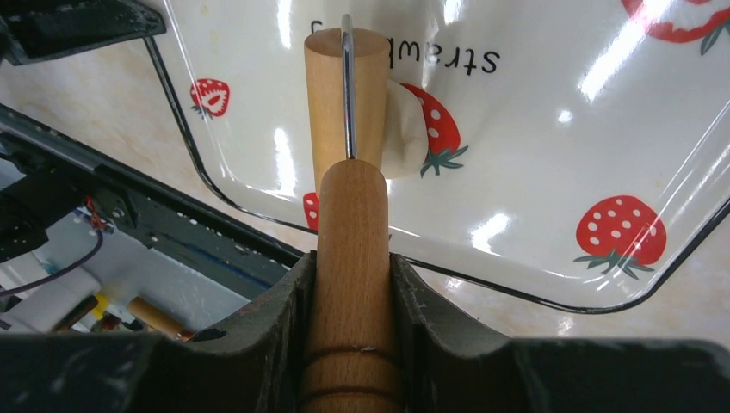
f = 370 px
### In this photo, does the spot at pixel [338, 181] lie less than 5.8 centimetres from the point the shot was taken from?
No

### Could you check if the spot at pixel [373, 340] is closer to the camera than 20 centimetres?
Yes

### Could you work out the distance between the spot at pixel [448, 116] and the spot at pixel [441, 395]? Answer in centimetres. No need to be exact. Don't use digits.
Eighteen centimetres

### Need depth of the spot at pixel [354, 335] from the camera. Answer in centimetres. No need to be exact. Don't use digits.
Ten centimetres

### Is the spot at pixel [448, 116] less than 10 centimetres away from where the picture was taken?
No

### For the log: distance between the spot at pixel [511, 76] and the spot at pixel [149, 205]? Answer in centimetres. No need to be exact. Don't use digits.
Forty-three centimetres

